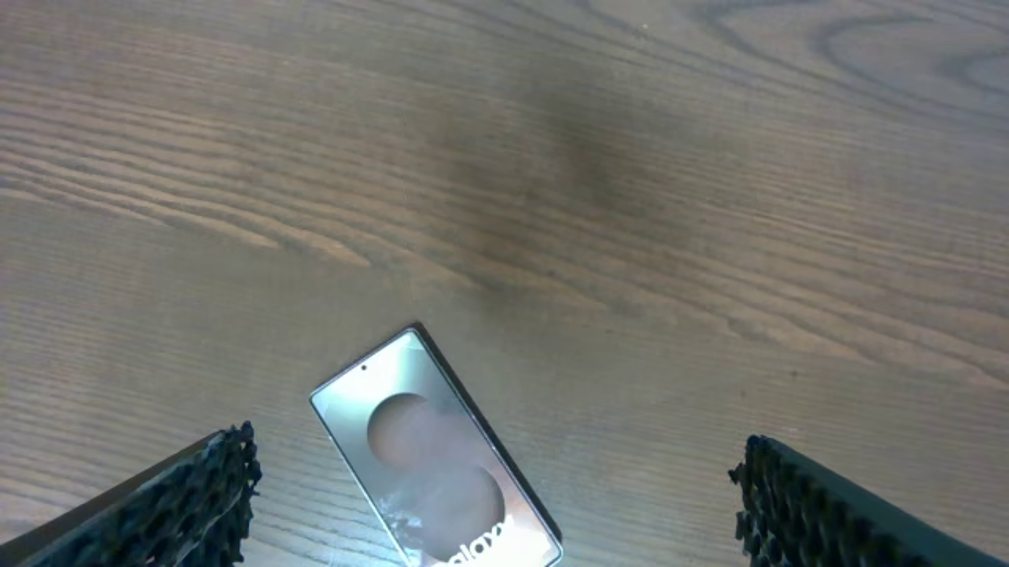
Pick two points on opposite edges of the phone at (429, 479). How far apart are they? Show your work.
Physical span ~ 8.2 cm
Edge pixels: (377, 514), (494, 437)
Span in the image = sqrt((494 - 377)**2 + (514 - 437)**2) = 140 px
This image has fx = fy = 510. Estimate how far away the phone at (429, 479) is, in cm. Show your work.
Depth = focal length * physical span / span in the image = 510 * 8.2 / 140 = 29.9 cm
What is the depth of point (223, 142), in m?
0.350
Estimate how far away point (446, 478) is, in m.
0.303
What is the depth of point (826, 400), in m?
0.335
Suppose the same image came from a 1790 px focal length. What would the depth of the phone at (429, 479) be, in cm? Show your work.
Depth = focal length * physical span / span in the image = 1790 * 8.2 / 140 = 104.8 cm
